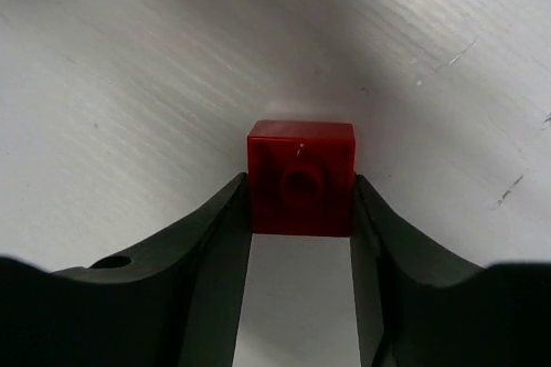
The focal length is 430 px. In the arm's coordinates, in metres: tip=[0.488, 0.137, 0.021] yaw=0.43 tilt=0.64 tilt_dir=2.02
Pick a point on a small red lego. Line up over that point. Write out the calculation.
Small red lego: at (300, 175)
Spot straight below the gripper: (302, 184)
Error right in the image ≈ 0.001 m
Error up in the image ≈ 0.009 m
Image right, in the arm's axes = (cos(yaw), sin(yaw)) = (cos(0.43), sin(0.43)) = (0.909, 0.417)
Image up, in the arm's axes = (-sin(yaw), cos(yaw)) = (-0.417, 0.909)
Move = error right × image right + error up × image up = 0.001 × (0.909, 0.417) + 0.009 × (-0.417, 0.909) = (-0.003, 0.009) m
Target = tip + move = (0.488, 0.137) + (-0.003, 0.009) = (0.485, 0.146) m
Distance to move = √((-0.003)² + 0.009²) = 0.009 m
Lined up before moving (within 0.02 m)? 0.009 < 0.02, so yes
